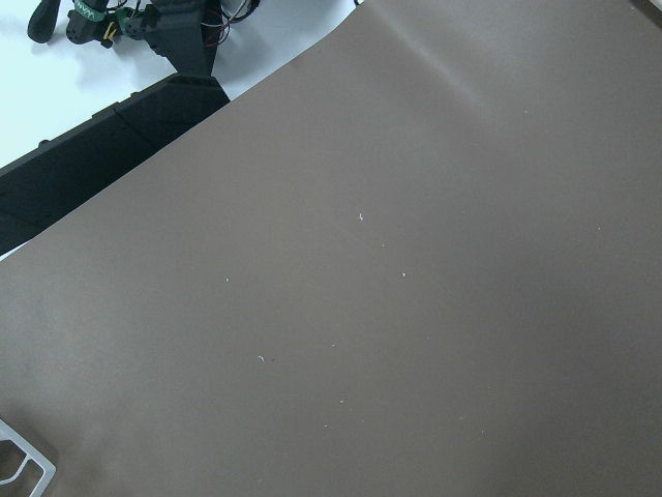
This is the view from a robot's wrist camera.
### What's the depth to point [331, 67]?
20.7 inches

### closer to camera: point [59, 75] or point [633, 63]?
Point [633, 63]

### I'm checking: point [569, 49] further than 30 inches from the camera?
No

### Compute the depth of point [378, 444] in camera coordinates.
16.1 inches

